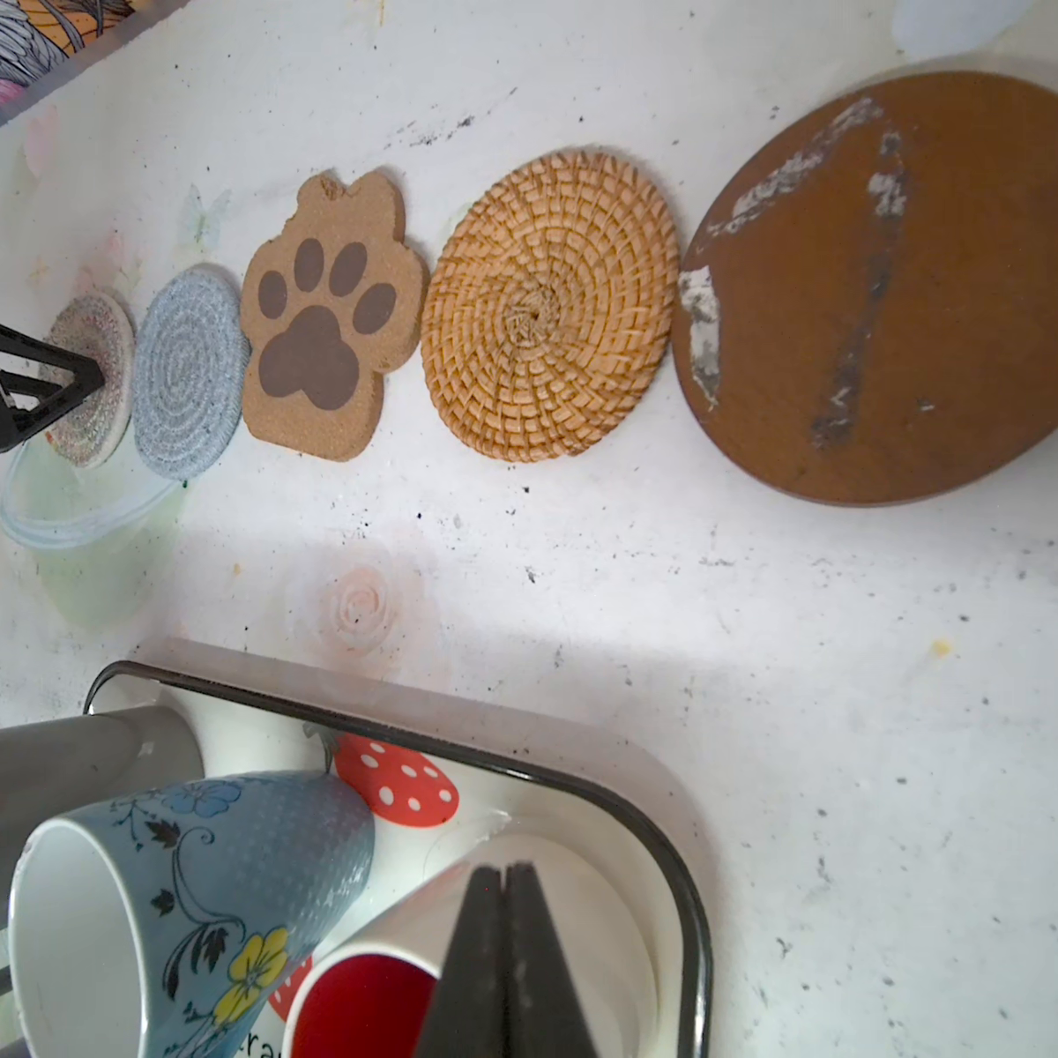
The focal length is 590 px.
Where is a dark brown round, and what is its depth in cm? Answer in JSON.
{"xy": [915, 262], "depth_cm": 15.8}
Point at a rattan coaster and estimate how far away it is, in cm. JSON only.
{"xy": [550, 295], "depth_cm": 22.0}
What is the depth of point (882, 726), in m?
0.168
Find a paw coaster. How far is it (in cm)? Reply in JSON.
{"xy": [333, 288], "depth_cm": 27.3}
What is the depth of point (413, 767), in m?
0.243
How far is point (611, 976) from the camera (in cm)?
17.3
